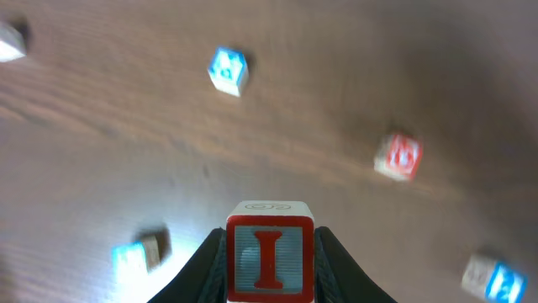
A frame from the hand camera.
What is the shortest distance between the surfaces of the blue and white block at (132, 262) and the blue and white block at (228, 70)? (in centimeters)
roughly 16.6 centimeters
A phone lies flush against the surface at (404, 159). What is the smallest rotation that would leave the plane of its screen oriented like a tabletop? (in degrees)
roughly 1 deg
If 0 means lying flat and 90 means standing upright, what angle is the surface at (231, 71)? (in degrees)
roughly 0 deg
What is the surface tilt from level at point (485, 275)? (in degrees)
roughly 73 deg
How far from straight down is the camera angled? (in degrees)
roughly 8 deg
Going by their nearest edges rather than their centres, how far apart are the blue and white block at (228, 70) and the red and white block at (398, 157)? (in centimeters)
roughly 15.3 centimeters
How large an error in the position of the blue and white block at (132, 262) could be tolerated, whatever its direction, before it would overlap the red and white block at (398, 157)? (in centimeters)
roughly 23.5 centimeters
